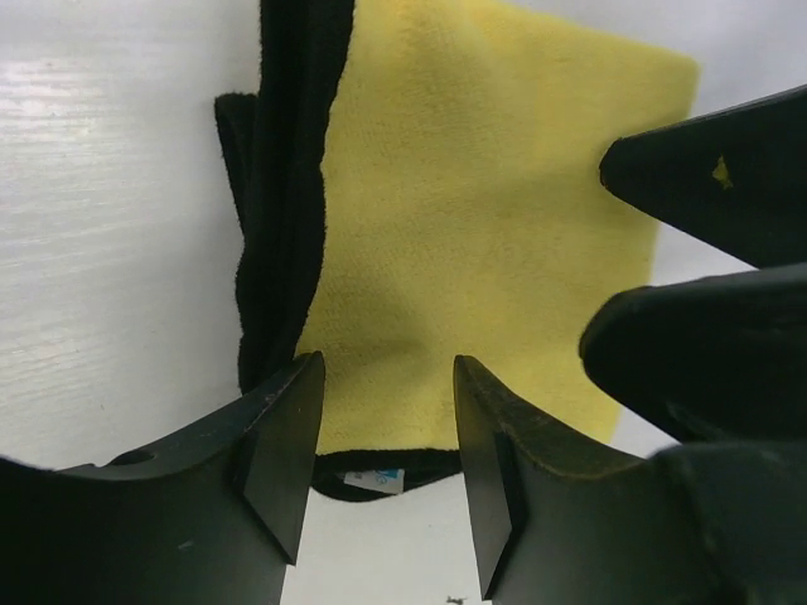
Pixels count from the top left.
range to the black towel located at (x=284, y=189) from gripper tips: 2 in
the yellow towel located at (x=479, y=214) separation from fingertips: 2 in
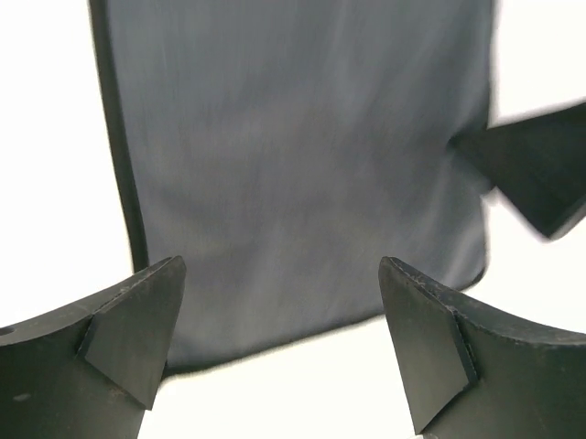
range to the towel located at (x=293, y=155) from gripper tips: 4 in
